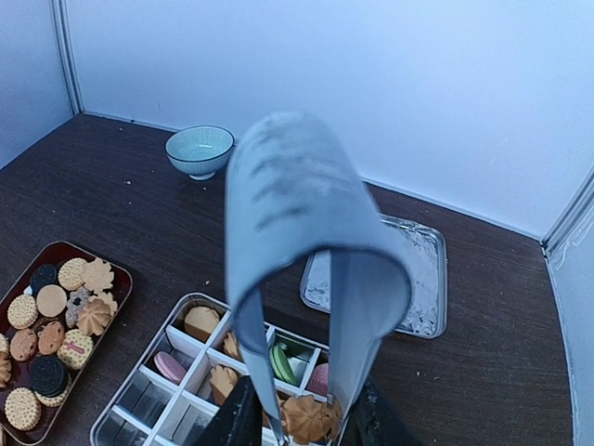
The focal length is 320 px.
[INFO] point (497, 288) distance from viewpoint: 15.8 inches
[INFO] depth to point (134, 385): 9.0 inches
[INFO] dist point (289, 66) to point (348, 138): 6.4 inches
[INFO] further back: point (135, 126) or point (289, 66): point (135, 126)
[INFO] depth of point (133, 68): 22.3 inches
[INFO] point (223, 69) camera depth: 20.5 inches
